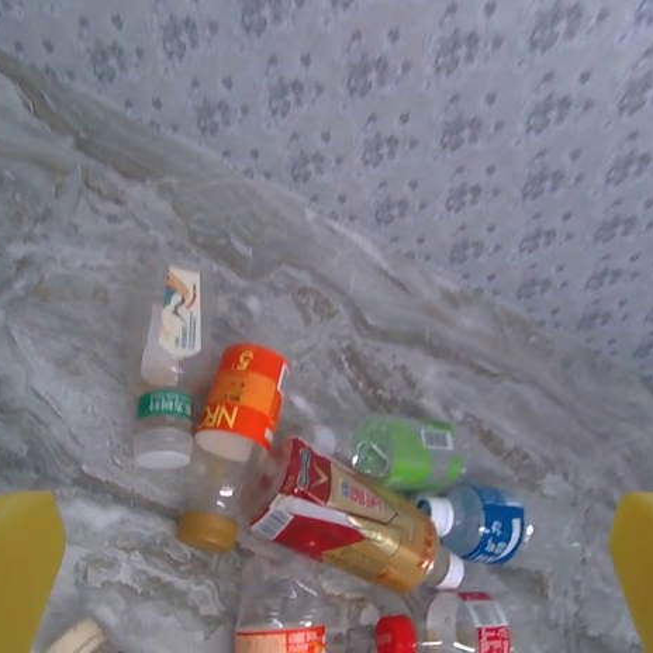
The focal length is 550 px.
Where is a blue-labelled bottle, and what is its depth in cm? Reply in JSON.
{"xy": [482, 525], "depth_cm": 45.9}
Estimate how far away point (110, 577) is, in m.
0.361
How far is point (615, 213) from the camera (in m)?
0.634
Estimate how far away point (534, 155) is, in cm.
58.9
